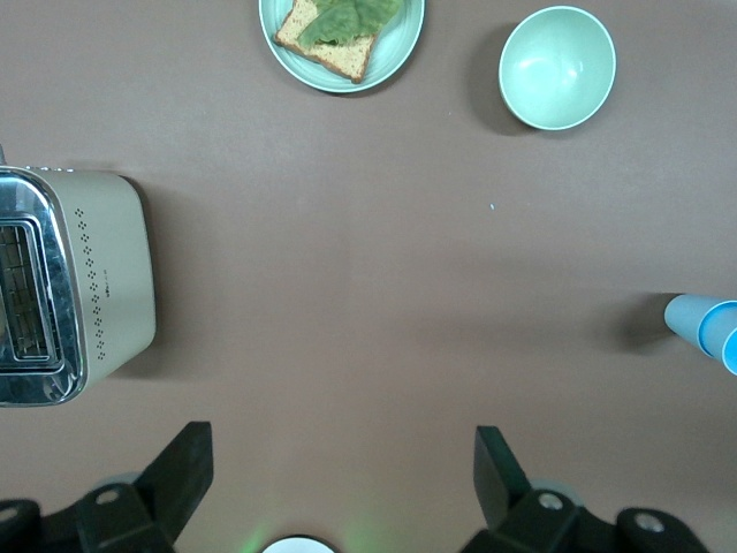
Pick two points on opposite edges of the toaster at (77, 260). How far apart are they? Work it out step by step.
True size ≈ 24.8 cm
Opposite edges: (77, 171), (77, 394)
Size in the image = 394 - 171 = 223 px
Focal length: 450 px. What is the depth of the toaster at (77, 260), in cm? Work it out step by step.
Depth = focal length · true size / size in the image = 450 · 24.8 / 223 = 50.0 cm
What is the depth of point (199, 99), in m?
0.57
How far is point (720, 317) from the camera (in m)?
0.51
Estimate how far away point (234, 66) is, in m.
0.57
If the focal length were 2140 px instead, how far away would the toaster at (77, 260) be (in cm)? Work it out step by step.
Depth = focal length · true size / size in the image = 2140 · 24.8 / 223 = 238.0 cm
